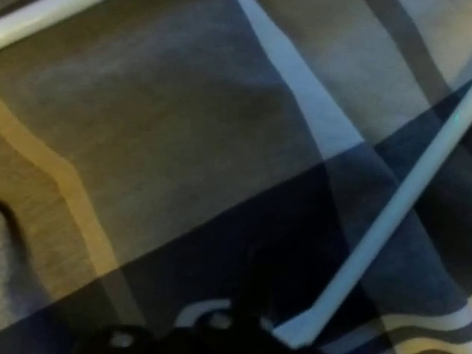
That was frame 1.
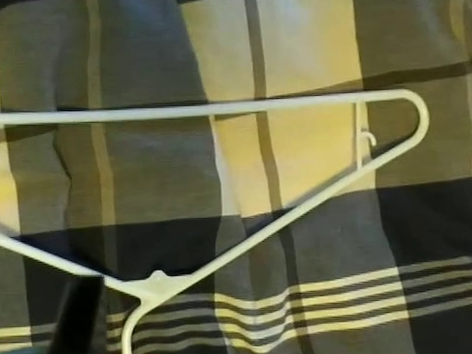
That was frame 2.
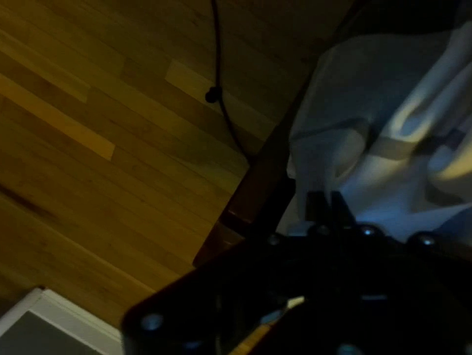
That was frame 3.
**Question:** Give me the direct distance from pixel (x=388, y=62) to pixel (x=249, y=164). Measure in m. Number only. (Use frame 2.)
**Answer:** 0.122

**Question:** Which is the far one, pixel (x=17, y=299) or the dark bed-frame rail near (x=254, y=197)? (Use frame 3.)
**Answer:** pixel (x=17, y=299)

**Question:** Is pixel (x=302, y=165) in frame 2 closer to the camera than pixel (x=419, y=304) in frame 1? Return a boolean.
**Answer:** false

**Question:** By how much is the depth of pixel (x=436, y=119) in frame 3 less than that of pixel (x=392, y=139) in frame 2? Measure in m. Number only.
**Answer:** 0.384

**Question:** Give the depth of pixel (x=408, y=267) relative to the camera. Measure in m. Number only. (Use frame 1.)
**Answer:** 0.171

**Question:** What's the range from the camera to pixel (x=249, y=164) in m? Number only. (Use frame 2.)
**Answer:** 0.528

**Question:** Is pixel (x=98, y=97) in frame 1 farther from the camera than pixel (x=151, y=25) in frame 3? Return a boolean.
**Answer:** false

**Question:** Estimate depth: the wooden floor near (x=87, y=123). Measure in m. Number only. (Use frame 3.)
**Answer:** 1.107

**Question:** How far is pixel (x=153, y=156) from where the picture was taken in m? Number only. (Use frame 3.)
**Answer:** 1.090

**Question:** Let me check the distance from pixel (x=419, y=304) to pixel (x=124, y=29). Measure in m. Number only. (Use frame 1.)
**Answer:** 0.124

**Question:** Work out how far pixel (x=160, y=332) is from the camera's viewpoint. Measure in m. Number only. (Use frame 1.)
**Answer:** 0.177

